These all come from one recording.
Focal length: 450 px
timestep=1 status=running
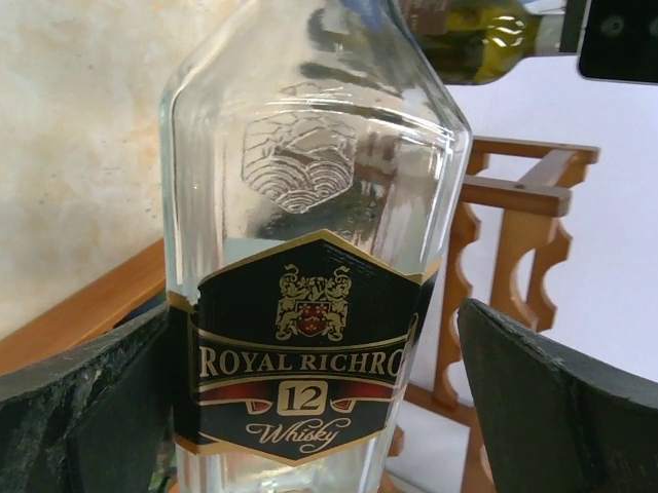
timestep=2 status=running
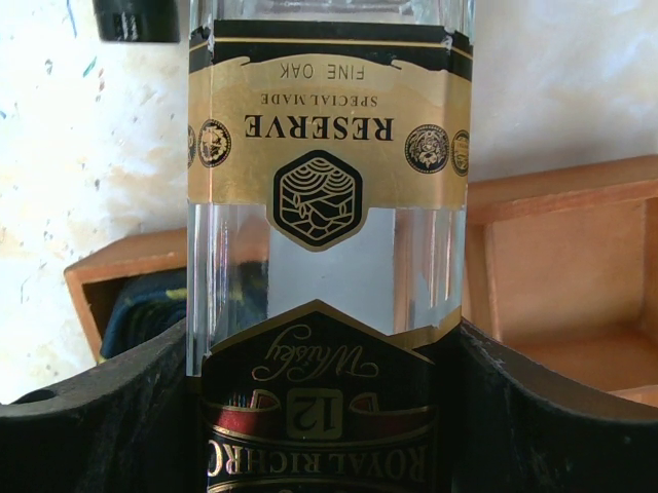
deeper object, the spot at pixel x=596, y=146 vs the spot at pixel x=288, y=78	The spot at pixel x=596, y=146.
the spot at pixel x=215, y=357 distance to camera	9 centimeters.
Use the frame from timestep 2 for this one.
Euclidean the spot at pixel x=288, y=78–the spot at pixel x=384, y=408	7 centimeters.
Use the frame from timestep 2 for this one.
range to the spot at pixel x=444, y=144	9 centimeters.
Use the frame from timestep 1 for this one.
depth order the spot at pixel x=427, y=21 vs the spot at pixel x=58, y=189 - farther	The spot at pixel x=427, y=21.
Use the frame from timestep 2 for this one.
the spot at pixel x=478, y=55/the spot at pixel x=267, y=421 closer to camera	The spot at pixel x=267, y=421.
